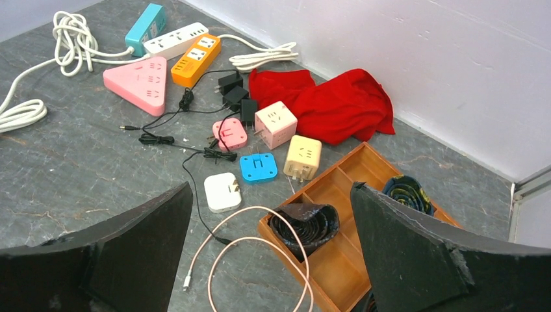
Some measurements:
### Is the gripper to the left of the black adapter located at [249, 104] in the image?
nope

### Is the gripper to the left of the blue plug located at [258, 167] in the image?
nope

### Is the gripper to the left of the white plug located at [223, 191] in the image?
nope

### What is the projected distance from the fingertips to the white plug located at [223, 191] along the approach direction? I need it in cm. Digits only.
17.5

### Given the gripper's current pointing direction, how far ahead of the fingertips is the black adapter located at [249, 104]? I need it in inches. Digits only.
14.1

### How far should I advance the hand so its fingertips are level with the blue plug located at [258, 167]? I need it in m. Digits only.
0.228

